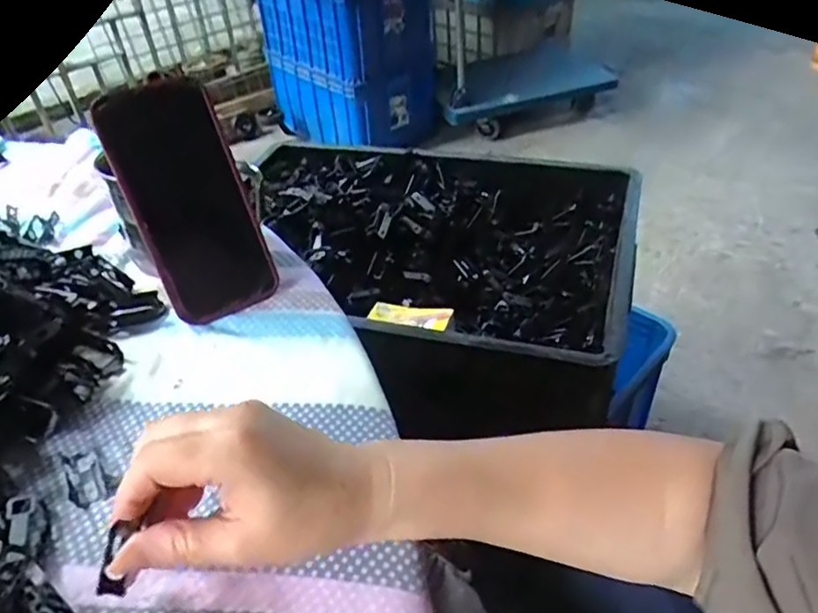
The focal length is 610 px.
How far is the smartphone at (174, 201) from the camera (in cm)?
41.7
